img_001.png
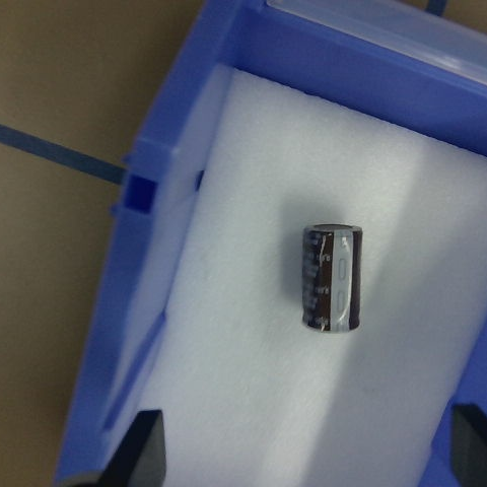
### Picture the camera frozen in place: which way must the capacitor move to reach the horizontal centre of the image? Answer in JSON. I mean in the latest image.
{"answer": "left"}

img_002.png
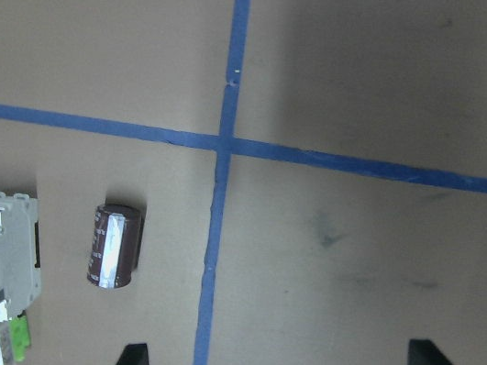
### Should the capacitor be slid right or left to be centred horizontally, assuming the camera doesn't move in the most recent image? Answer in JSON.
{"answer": "right"}

